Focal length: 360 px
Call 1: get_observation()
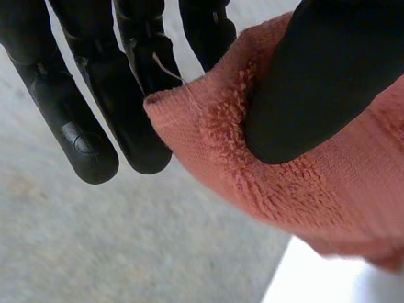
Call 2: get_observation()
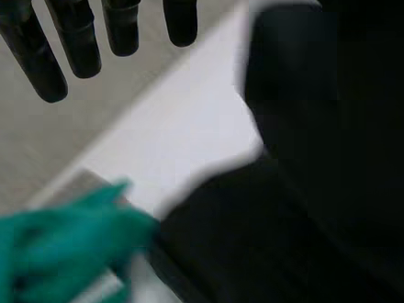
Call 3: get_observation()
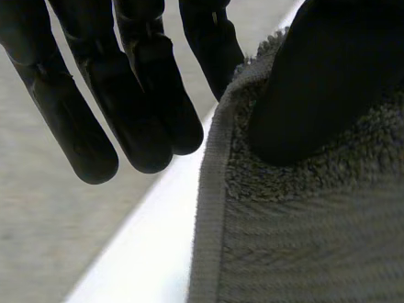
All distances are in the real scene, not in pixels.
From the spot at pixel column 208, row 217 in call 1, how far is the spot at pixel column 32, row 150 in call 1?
Straight line: 28.7 cm.
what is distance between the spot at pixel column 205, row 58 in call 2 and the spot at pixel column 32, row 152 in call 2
My estimate is 31.5 cm.
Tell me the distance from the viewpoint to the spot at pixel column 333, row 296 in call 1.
42.0 cm, roughly.
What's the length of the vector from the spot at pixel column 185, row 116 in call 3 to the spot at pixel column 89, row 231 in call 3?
Around 34.9 cm.
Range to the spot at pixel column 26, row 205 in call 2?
Roughly 57.8 cm.
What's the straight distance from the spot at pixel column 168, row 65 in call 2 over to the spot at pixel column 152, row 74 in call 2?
About 3.3 cm apart.
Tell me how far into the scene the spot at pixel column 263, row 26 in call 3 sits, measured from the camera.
Somewhere near 62.4 cm.
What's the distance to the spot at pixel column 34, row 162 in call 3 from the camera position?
I'd estimate 42.4 cm.
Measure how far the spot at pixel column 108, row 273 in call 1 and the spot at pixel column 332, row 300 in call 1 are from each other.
roughly 30.8 cm
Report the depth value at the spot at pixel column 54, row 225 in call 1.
Depth: 51.0 cm.
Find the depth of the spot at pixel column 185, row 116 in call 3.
That's 13.8 cm.
